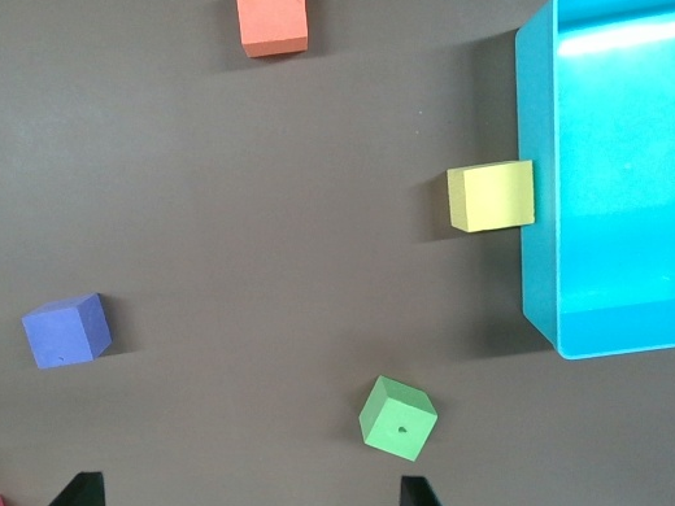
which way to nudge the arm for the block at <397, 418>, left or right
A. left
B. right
B
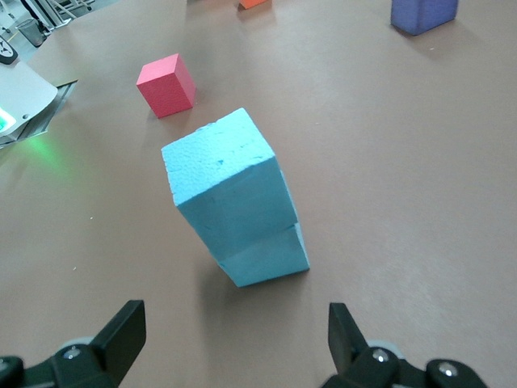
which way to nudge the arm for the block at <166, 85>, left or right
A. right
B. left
B
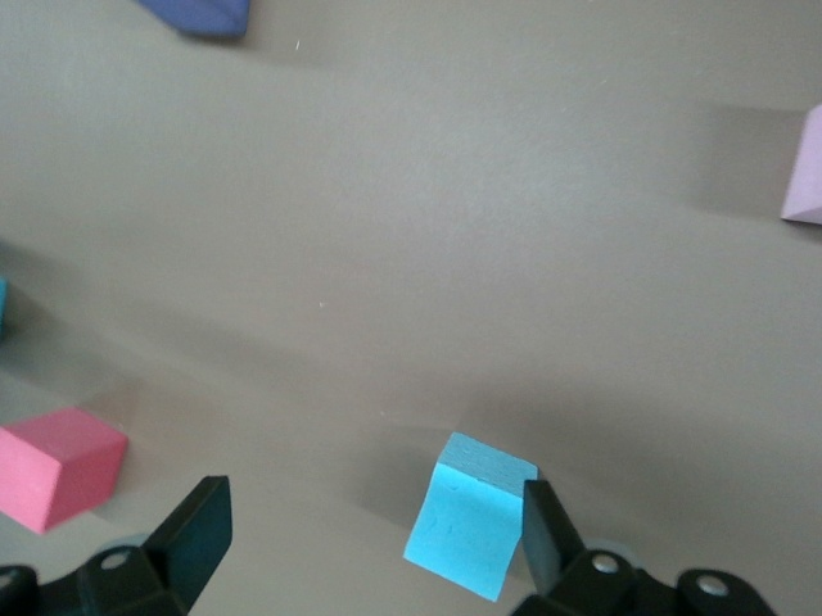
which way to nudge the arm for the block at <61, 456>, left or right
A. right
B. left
B
